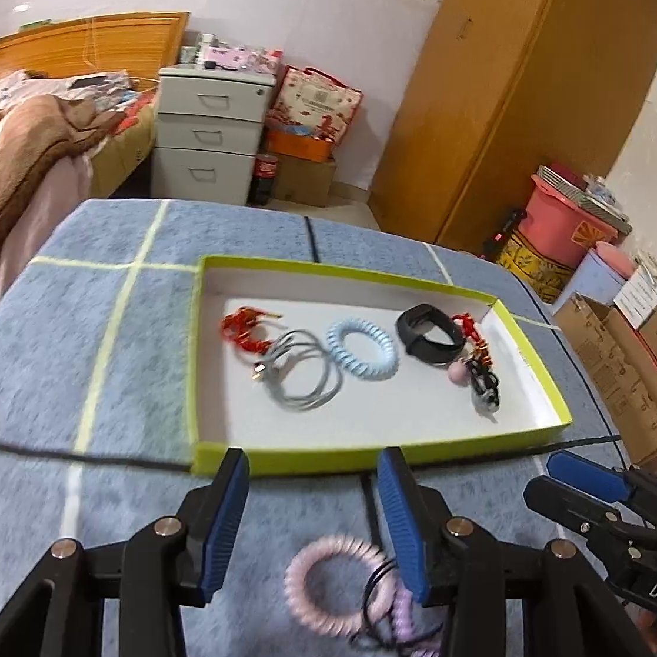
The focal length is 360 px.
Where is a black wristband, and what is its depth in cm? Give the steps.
Location: (433, 353)
Opposite edges: (406, 311), (452, 360)
Span in pixels = √((452 − 406)² + (360 − 311)²) = 67 px
Physical span ≈ 5.3 cm
Distance from the camera = focal length × physical span / span in pixels = 360 × 5.3 / 67 = 28.5 cm
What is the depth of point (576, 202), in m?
0.746
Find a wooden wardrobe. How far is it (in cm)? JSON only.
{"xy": [488, 100], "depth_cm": 76.4}
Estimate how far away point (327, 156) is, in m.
1.400
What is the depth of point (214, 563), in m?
0.071
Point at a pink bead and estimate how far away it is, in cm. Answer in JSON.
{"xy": [459, 376], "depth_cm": 26.4}
